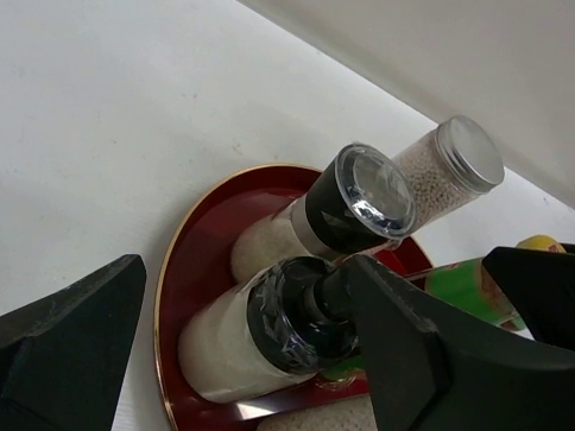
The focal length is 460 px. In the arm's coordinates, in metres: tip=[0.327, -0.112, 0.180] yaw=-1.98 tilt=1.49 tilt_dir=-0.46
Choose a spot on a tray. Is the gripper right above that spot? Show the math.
Tray: at (195, 276)
Going straight down, the gripper lands at: (92, 380)
Offset right in the picture ≈ 0.056 m
Offset up in the picture ≈ 0.079 m
Picture right, in the arm's axes = (cos(yaw), sin(yaw)) = (cos(-1.98), sin(-1.98)) = (-0.398, -0.917)
Picture up, in the arm's axes = (-sin(yaw), cos(yaw)) = (0.917, -0.398)
Move = offset right · picture right + offset up · picture up = 0.056 · (-0.398, -0.917) + 0.079 · (0.917, -0.398) = (0.050, -0.083) m
Target = tip + move = (0.327, -0.112) + (0.050, -0.083) = (0.377, -0.195) m
Distance to move = √(0.050² + (-0.083)²) = 0.097 m
Lined up (within 0.02 m)? 0.097 ≥ 0.02, so no
